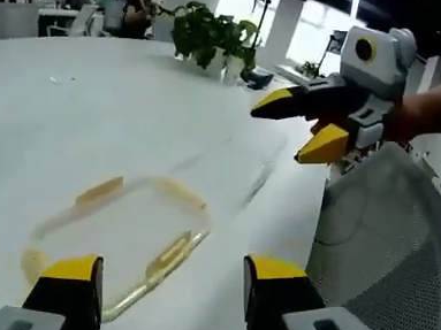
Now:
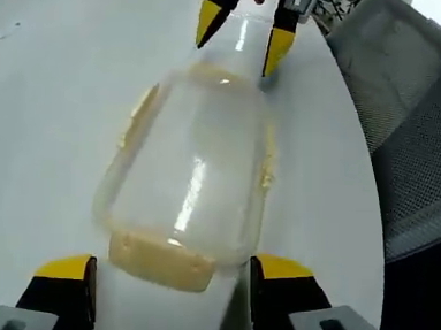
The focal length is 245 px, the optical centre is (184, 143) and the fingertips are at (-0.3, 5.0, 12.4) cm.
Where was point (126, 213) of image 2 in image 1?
[49, 248]
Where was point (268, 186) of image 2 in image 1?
[145, 289]
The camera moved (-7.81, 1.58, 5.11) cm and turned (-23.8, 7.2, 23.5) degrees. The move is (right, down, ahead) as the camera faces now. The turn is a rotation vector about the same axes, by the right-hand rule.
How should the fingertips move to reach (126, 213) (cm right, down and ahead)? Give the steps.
In image 1: (49, 248)
Lens distortion: too large to triangulate
Depth by eye ≈ 15.5 cm
Right of the camera ≈ -3.9 cm
Down from the camera ≈ 4.7 cm
Offset = (right, down, depth) − fingertips = (-3.9, 4.7, 15.5) − (-0.3, 5.0, 12.4) = (-3.6, -0.3, 3.1) cm
Would closing now pinch that exact spot? no
